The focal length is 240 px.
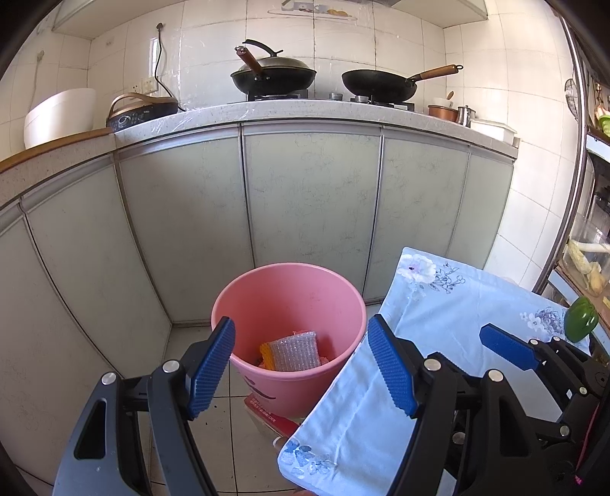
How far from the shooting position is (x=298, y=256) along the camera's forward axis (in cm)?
76.1

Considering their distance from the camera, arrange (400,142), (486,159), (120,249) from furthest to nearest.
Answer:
1. (486,159)
2. (400,142)
3. (120,249)

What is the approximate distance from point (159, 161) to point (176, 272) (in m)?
0.37

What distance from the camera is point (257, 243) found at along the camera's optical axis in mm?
709

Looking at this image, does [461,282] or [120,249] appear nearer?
[461,282]

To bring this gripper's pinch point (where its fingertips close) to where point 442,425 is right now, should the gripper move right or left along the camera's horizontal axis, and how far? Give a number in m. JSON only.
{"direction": "right", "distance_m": 0.039}

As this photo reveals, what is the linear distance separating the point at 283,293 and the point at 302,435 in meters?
0.28

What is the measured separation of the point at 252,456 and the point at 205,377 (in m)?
0.66

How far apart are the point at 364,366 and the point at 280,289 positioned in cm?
23.0

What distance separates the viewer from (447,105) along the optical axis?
0.89 m

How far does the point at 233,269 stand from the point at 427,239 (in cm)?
72.1

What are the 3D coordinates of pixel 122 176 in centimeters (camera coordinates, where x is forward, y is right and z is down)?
(49.9, -52.6, -23.7)

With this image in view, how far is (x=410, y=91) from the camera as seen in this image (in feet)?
2.21

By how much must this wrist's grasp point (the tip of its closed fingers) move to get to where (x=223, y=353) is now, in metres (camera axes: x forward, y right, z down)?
(-0.031, -0.037, 0.009)

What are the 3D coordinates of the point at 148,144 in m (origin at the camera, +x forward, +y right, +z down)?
(0.477, -0.418, -0.307)

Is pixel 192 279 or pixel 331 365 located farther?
pixel 192 279

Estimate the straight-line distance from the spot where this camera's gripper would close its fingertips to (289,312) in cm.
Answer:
33.9

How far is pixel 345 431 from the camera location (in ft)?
0.61

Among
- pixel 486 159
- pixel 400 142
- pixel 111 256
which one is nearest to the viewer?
pixel 111 256

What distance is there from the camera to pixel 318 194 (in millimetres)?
659

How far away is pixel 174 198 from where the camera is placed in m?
0.58

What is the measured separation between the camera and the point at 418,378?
6.8 centimetres

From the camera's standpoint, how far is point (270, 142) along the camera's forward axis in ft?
1.82

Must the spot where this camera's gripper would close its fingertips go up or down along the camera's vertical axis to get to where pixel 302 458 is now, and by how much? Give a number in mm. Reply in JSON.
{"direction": "down", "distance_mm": 147}

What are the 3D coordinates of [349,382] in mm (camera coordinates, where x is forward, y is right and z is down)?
(231, 50, 137)

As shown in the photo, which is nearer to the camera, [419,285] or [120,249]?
[419,285]

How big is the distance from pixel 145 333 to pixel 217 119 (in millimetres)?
669
